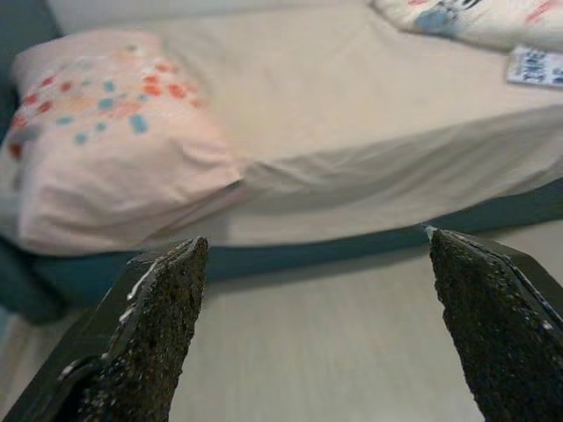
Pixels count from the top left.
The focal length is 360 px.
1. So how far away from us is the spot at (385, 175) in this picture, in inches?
Seen from the camera, the spot at (385, 175) lies at a depth of 31.4 inches.
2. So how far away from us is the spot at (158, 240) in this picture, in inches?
Seen from the camera, the spot at (158, 240) lies at a depth of 29.0 inches.
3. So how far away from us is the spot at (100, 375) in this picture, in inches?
Seen from the camera, the spot at (100, 375) lies at a depth of 2.2 inches.
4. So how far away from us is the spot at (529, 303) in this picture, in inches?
Seen from the camera, the spot at (529, 303) lies at a depth of 2.5 inches.
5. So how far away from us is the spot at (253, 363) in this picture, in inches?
Seen from the camera, the spot at (253, 363) lies at a depth of 32.5 inches.
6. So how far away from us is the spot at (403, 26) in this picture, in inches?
Seen from the camera, the spot at (403, 26) lies at a depth of 42.0 inches.
